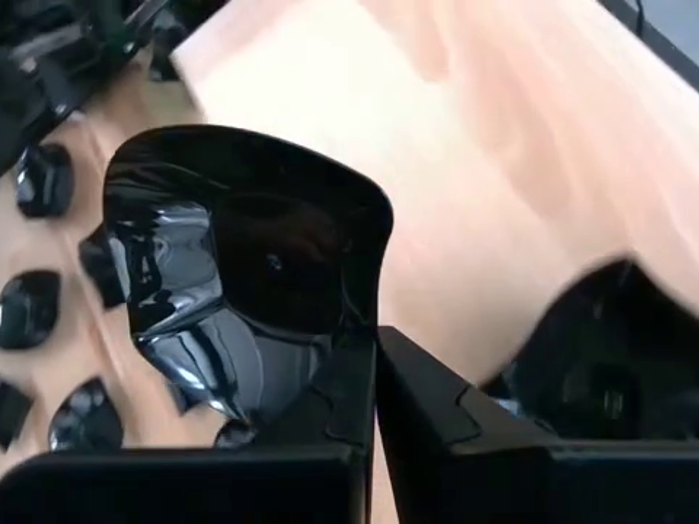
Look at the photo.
Q1. For pixel [312, 86] and pixel [35, 41], whose distance to the camera is larger?
A1. pixel [35, 41]

Q2. For pixel [66, 204] and pixel [265, 255], whose distance to the camera is larger?
A2. pixel [66, 204]

Q3. For pixel [427, 44] and pixel [340, 252], whose distance to the camera is larger?
A3. pixel [427, 44]

Q4. Looking at this photo, what's the depth of pixel [415, 335]? Use metres.
A4. 0.226

